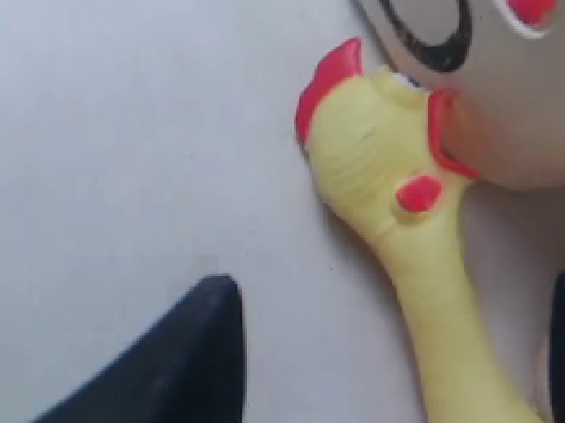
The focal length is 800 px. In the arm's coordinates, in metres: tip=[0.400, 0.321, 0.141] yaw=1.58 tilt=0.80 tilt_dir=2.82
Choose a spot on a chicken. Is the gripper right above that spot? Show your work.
Chicken: pixel (366, 129)
Going straight down, the gripper lands at: (229, 391)
Gap right in the image ≈ 0.035 m
Gap up in the image ≈ 0.084 m
Image right, in the arm's axes = (cos(yaw), sin(yaw)) = (cos(1.58), sin(1.58)) = (-0.009, 1.000)
Image up, in the arm's axes = (-sin(yaw), cos(yaw)) = (-1.000, -0.009)
Move = gap right · image right + gap up · image up = 0.035 · (-0.009, 1.000) + 0.084 · (-1.000, -0.009) = (-0.084, 0.034) m
New position = tip + move = (0.400, 0.321) + (-0.084, 0.034) = (0.316, 0.355) m
Distance to move = √((-0.084)² + 0.034²) = 0.091 m
Lined up (within 0.02 m)? 0.091 ≥ 0.02, so no
